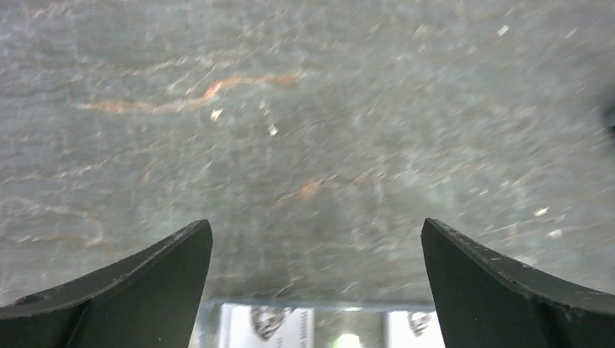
pixel (106, 287) depth from viewpoint (cm):
8.2
distance from camera to pixel (340, 19) (cm):
35.3
pixel (8, 209) range from camera (cm):
25.2
pixel (206, 193) z distance from camera (cm):
28.2
